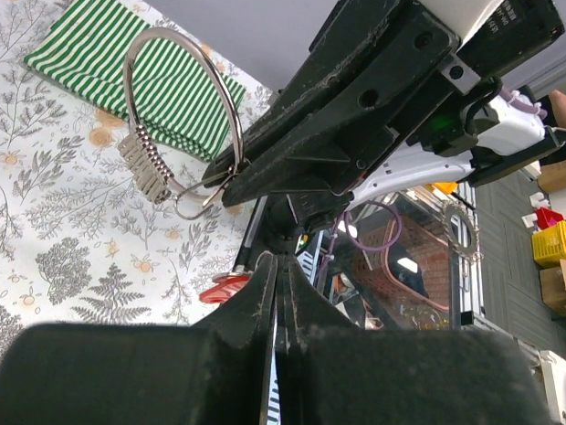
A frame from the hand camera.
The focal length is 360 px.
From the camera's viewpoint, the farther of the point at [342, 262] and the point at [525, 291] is the point at [525, 291].
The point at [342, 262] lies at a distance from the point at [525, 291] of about 282.2 centimetres.
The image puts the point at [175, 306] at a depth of 44.1 centimetres.
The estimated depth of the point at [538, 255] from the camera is 302.7 centimetres.
